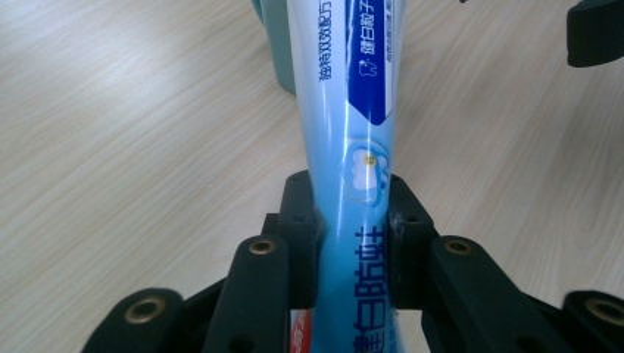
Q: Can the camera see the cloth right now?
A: no
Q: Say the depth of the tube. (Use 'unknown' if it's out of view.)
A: 8.2 centimetres
